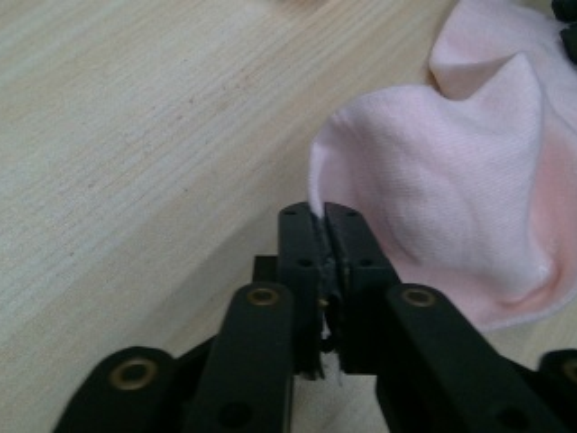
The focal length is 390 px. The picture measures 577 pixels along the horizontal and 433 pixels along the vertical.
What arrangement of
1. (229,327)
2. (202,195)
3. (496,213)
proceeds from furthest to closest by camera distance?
(202,195) > (496,213) > (229,327)

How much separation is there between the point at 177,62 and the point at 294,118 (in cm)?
4.1

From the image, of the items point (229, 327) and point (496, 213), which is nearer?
point (229, 327)

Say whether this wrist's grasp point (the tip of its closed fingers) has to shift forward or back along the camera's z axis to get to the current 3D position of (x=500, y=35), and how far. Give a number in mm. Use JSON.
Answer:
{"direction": "forward", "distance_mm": 30}

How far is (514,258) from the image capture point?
93 mm

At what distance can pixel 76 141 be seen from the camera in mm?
110

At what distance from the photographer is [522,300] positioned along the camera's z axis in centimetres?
10.2

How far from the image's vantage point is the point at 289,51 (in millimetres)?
133

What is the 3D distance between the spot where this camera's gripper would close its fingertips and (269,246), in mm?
14

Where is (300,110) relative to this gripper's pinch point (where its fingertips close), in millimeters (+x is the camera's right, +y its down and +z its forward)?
(-4, -42, 14)

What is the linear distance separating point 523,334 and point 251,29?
0.127 metres

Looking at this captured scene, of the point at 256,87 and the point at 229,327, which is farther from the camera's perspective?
the point at 256,87

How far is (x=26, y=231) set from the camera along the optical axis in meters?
0.102

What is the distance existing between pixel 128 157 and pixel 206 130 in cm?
2.4

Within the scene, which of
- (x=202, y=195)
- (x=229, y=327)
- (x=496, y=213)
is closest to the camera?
(x=229, y=327)

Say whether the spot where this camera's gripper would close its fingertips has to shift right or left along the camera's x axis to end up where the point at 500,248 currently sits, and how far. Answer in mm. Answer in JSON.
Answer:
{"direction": "right", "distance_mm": 41}

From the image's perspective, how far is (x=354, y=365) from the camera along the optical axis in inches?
3.04

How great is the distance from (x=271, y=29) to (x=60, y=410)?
12.8 centimetres

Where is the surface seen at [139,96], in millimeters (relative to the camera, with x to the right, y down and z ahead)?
(-45, -36, 118)

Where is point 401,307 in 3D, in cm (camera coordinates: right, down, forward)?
(1.9, 1.5, 6.7)

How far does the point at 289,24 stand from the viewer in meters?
0.136

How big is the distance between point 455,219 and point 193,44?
0.316ft

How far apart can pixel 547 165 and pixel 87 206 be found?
130mm

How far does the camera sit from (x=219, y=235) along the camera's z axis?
112 mm

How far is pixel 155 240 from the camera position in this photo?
108 mm

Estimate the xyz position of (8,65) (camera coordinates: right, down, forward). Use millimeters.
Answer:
(-82, -44, 112)
